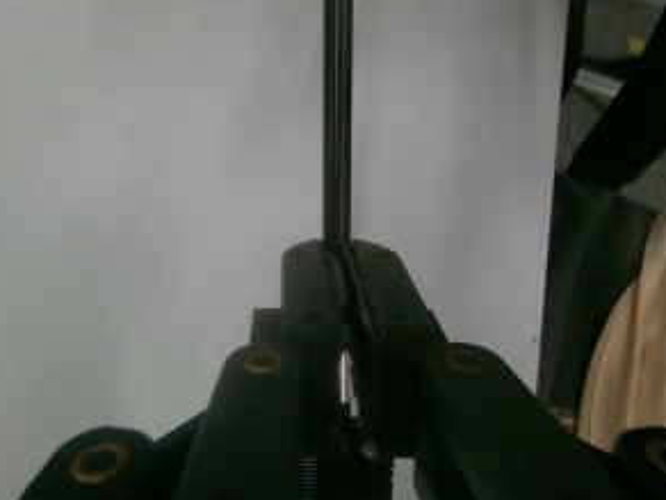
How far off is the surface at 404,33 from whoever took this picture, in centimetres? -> 27.6
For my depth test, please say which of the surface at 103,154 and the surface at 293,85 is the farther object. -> surface at 293,85
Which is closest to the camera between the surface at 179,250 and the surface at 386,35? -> surface at 179,250
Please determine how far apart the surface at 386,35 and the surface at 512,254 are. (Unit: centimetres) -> 13.5
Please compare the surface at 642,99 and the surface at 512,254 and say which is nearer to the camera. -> surface at 512,254
